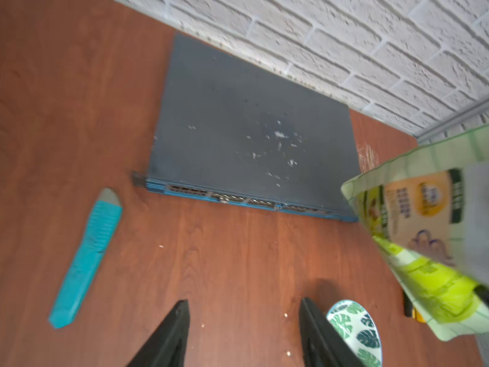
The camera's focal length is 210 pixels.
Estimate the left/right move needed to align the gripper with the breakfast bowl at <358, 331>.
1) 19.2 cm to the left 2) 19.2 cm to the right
2
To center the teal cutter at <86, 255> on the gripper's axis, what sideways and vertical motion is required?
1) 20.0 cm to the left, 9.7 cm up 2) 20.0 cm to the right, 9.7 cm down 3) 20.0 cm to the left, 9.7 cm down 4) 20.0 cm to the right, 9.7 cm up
3
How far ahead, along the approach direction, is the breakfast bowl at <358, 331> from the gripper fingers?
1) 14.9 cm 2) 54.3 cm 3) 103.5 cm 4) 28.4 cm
1
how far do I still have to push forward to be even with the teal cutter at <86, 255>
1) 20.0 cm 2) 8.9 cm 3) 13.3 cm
3
